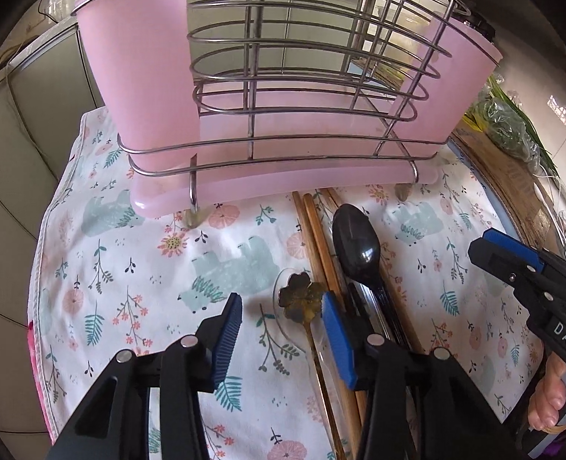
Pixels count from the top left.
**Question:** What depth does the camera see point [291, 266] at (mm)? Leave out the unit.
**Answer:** 146

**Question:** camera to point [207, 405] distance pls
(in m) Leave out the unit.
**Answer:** 0.096

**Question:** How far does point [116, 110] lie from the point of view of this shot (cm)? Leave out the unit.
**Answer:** 8.5

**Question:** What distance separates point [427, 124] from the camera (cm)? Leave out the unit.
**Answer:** 13.9

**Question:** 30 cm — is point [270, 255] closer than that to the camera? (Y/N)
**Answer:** Y

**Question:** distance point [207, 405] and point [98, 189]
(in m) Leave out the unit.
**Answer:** 0.197

